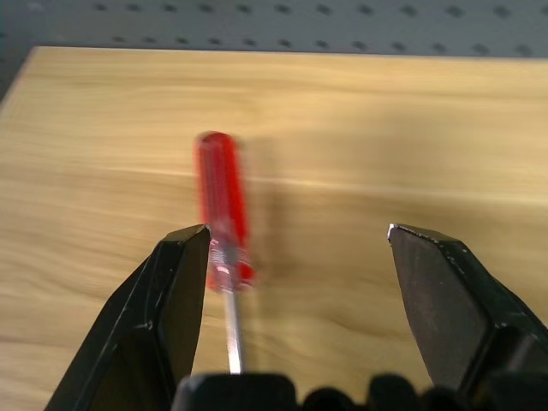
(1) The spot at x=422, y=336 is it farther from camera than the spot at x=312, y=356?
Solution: Nope
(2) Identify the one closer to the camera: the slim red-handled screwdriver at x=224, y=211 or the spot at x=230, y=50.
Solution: slim red-handled screwdriver at x=224, y=211
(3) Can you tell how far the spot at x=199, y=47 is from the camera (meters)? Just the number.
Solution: 0.243
